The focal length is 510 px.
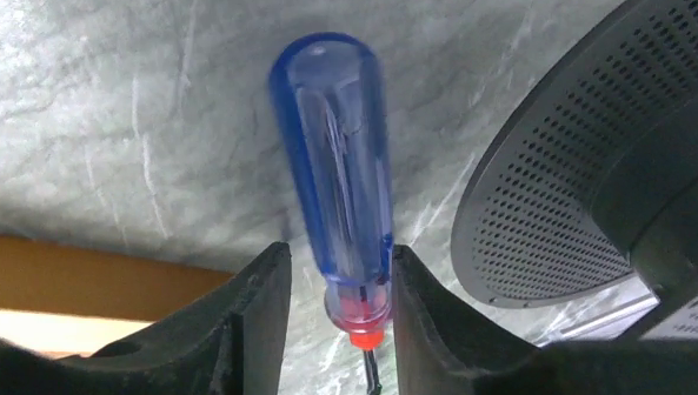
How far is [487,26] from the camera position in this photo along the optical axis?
12.0cm

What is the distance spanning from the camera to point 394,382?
28.0 centimetres

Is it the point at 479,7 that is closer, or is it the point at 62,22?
the point at 62,22

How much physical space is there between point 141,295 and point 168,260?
15 millimetres

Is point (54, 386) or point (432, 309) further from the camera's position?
point (432, 309)

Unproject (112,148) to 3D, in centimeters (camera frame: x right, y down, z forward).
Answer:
(-5.1, -1.1, 11.1)

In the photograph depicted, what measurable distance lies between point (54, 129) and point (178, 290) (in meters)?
0.055

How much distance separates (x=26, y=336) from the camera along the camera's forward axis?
11.6 cm

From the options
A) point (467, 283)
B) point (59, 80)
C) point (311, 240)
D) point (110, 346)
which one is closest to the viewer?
point (110, 346)

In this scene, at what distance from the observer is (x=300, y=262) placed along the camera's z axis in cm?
16.7

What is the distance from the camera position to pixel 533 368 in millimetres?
37

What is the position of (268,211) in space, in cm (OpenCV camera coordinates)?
(-2.2, 0.4, 14.3)

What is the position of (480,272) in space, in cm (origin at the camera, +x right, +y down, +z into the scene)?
(5.4, 3.1, 20.9)

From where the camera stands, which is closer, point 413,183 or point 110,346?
point 110,346

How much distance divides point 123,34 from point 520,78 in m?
0.098

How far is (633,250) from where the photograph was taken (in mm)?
181

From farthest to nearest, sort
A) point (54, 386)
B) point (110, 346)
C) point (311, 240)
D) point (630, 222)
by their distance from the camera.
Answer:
point (630, 222), point (311, 240), point (110, 346), point (54, 386)

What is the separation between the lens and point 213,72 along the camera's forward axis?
0.106 m

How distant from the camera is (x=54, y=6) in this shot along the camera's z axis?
3.42 inches

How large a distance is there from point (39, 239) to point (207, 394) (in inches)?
3.06

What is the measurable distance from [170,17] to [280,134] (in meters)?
0.039

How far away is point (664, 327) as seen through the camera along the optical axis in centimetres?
11.1

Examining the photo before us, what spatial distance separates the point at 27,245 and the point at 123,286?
23 mm
